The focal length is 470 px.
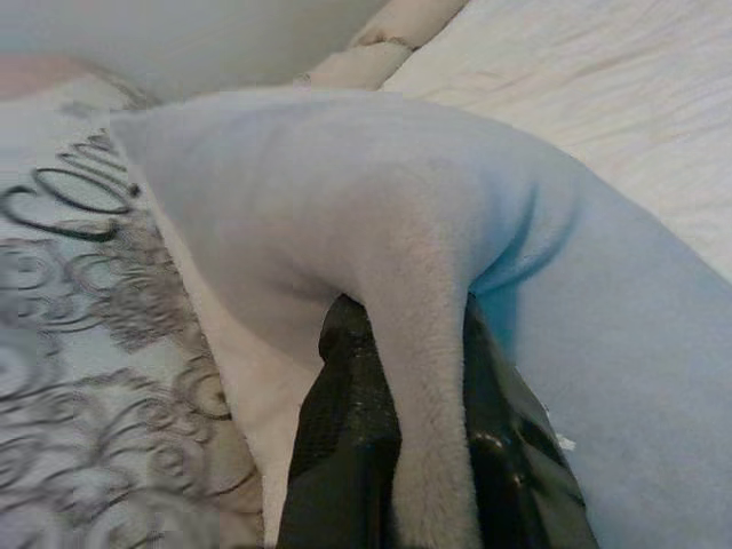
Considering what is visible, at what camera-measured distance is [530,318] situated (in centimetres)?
11.5

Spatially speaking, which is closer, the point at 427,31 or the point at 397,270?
the point at 397,270

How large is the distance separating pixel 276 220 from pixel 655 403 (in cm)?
9.4

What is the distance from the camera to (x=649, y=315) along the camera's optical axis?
11.7 cm

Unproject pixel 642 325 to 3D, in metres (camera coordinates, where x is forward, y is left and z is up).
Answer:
(0.115, -0.067, -0.013)

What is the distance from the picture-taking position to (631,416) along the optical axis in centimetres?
9.8

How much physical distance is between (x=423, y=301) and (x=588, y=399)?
0.198 feet

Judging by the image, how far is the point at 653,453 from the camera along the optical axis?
93 mm

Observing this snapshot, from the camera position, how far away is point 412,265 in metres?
0.067

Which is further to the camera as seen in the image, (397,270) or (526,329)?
(526,329)

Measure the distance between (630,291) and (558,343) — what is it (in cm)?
2.9

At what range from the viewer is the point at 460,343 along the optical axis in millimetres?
63

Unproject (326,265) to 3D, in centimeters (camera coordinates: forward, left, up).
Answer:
(8.3, 0.8, 0.1)

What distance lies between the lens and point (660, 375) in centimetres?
10.5

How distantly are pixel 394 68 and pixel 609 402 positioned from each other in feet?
2.664

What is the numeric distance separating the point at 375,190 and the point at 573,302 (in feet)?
0.222

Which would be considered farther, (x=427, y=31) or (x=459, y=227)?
(x=427, y=31)

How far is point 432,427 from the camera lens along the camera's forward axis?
2.30 inches

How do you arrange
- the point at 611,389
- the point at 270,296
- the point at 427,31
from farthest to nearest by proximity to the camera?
the point at 427,31 → the point at 270,296 → the point at 611,389

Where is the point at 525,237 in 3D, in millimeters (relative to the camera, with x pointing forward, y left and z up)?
(121, -40, 9)

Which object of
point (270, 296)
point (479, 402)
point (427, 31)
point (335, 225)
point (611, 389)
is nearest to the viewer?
point (479, 402)

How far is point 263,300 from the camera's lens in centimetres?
13.3
